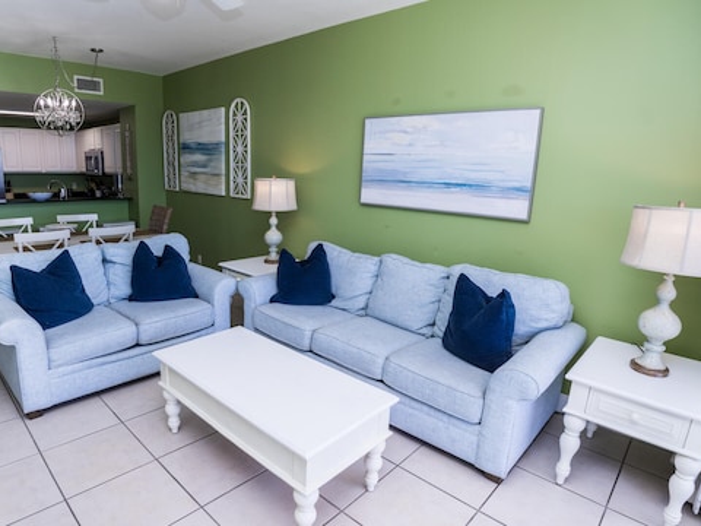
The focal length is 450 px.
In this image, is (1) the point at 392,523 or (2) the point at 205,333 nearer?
(1) the point at 392,523

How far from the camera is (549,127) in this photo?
2.73 meters

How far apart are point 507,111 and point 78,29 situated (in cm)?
362

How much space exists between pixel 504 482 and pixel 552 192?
164cm

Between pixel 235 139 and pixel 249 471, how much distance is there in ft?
11.5

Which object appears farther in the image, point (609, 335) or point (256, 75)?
point (256, 75)

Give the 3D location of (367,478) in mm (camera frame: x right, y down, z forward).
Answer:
(73, 1009, 2111)

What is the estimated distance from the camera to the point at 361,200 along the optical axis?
3671 mm

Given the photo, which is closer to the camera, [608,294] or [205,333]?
[608,294]

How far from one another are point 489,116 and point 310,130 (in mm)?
1663

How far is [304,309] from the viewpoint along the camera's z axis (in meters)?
3.24

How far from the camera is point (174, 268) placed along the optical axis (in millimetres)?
3337

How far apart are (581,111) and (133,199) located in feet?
17.4

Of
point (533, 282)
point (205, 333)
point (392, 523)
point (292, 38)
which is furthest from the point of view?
point (292, 38)

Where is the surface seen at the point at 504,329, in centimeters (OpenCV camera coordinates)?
(79, 34, 239)

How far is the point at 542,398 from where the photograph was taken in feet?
8.10

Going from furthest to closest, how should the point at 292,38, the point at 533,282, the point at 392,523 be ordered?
the point at 292,38
the point at 533,282
the point at 392,523

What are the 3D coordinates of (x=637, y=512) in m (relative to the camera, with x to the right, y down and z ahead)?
(1.28, 1.12, 2.13)

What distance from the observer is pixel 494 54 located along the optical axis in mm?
2868

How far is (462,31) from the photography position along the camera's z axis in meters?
2.96

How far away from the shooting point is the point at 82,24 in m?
3.57

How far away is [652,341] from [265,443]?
5.98 ft

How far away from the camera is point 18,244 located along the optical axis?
3.59 metres
